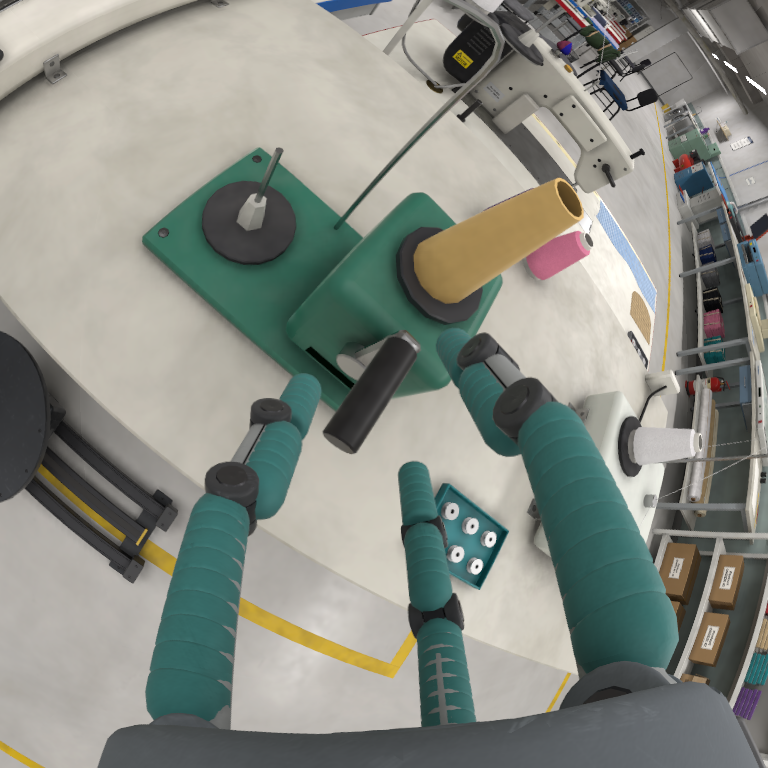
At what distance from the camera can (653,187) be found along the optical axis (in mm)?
3888

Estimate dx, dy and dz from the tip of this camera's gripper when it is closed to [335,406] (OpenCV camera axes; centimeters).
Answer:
(-5.2, 0.8, 21.7)

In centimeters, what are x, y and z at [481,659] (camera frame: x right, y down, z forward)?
(46.1, 130.4, 147.0)

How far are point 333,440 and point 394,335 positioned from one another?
2.90 inches

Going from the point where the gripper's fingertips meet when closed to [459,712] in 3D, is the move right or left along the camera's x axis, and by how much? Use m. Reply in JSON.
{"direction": "right", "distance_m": 0.017}

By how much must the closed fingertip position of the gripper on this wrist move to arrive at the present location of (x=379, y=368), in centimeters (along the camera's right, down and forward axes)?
(-0.6, -2.3, 4.9)

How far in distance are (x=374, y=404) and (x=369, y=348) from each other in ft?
0.211

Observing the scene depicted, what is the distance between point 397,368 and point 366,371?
0.018 meters

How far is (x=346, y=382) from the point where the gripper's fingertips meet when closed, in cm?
20.2

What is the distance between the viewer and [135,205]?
31.2 centimetres

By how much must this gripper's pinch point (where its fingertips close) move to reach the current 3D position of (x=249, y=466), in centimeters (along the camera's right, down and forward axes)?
(-4.1, 0.9, -6.3)

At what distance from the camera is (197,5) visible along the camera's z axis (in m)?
0.353

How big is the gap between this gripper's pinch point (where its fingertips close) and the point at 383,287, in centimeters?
12.8

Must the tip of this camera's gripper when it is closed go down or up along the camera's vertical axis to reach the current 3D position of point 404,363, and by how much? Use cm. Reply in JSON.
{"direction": "up", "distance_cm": 2.7}

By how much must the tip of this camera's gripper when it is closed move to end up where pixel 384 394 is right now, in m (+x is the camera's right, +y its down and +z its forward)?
(-0.003, -0.009, 0.045)

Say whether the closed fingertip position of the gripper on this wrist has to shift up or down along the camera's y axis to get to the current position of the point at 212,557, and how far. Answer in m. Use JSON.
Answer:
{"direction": "down", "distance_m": 0.022}

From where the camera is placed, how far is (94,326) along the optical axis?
0.285 meters

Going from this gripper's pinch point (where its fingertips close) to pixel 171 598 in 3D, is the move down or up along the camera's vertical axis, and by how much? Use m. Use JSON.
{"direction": "down", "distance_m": 0.027}

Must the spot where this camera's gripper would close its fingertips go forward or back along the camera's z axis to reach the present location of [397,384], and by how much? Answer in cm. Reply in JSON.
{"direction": "forward", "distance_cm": 5.3}

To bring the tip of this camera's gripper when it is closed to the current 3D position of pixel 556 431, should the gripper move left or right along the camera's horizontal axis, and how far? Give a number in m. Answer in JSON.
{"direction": "right", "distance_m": 0.031}
